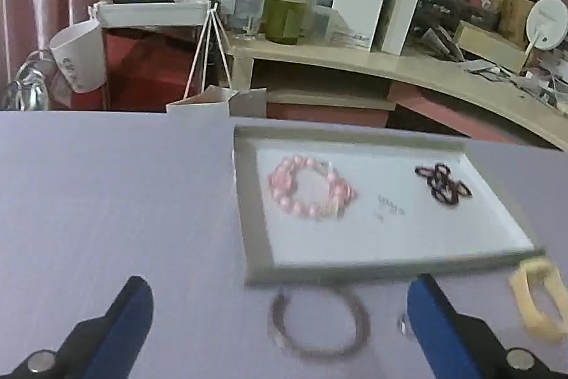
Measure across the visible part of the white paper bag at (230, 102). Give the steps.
Physical size ≈ 18.2 cm
Opposite edges: (173, 102), (266, 102)
Size in pixels = 266 − 173 = 93 px
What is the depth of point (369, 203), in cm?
38.3
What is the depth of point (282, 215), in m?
0.348
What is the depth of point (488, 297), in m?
0.302
